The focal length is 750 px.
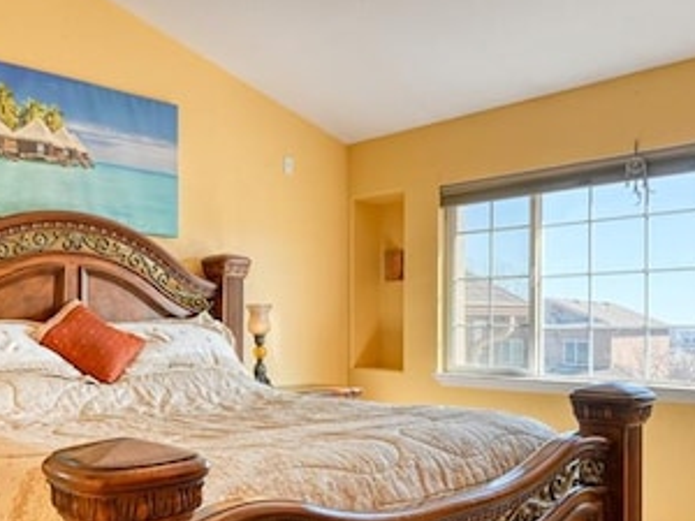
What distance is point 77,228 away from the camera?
364cm

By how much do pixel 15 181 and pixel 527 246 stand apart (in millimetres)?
2842

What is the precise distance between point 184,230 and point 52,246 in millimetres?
898

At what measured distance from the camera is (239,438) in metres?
2.12

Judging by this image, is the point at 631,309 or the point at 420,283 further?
the point at 420,283

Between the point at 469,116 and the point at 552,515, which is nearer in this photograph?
the point at 552,515

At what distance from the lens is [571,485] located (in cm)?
248

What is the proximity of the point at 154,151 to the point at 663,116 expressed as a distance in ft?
8.55

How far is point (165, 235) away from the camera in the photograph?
4.13m

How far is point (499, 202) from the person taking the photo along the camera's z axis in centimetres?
467

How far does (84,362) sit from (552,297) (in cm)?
265

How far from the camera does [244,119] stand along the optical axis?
4687mm

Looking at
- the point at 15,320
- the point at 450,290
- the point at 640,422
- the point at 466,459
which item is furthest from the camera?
the point at 450,290

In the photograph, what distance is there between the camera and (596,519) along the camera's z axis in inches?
101

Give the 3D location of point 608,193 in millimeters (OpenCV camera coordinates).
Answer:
(1370, -342, 4236)

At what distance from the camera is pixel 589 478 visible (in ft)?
8.45

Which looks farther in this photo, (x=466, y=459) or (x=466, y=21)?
(x=466, y=21)

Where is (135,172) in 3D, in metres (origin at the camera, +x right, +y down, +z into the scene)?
(-1.15, -0.47, 4.01)

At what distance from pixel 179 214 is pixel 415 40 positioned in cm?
157

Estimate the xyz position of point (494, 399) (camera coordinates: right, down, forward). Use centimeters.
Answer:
(85, 82, 447)

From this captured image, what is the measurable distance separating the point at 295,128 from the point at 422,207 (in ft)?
3.22

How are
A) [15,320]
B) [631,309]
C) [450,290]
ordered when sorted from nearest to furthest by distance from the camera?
[15,320] → [631,309] → [450,290]

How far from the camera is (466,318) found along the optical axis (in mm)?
4810
